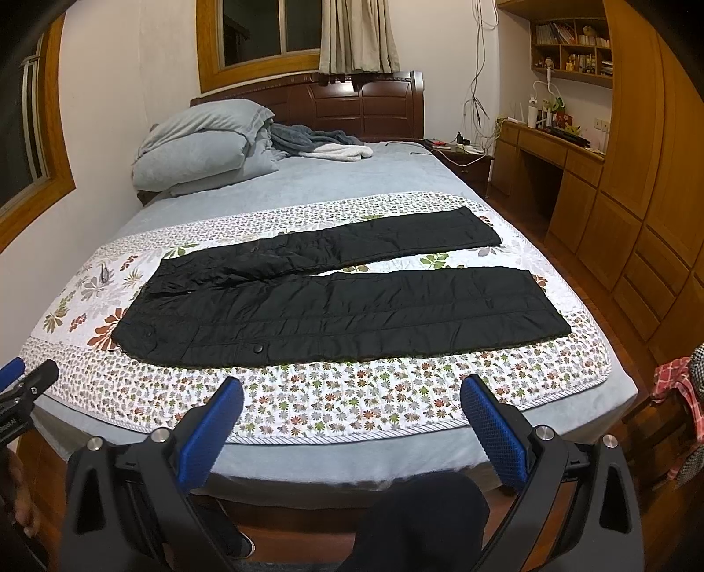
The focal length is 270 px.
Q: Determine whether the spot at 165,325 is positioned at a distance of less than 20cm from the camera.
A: no
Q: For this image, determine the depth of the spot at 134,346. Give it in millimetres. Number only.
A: 420
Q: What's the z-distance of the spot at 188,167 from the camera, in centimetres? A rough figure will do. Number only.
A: 104
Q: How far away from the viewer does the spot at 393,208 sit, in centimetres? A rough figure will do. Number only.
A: 81
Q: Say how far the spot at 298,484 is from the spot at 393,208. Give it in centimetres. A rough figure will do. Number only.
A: 77
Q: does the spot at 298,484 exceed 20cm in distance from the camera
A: yes
